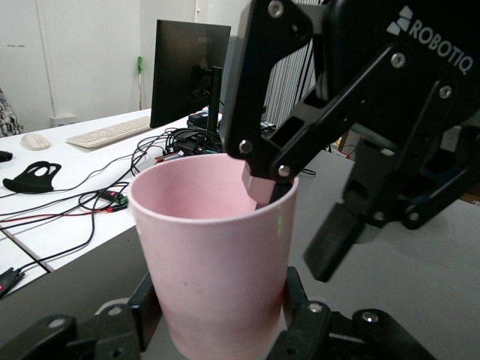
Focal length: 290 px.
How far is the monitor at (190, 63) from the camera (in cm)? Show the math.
Real size ≈ 30.3 cm
Endpoints: (187, 114), (193, 23)
Apparent size = √((193 - 187)² + (114 - 23)²) = 91 px
Depth = focal length · real size / apparent size = 290 · 30.3 / 91 = 96.6 cm
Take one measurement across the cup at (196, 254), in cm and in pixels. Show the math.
Real size ≈ 5.7 cm
Endpoints: (142, 248), (286, 266)
Apparent size = √((286 - 142)² + (266 - 248)²) = 145 px
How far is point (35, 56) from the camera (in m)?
1.883
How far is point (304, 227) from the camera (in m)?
0.838
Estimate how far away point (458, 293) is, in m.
0.707
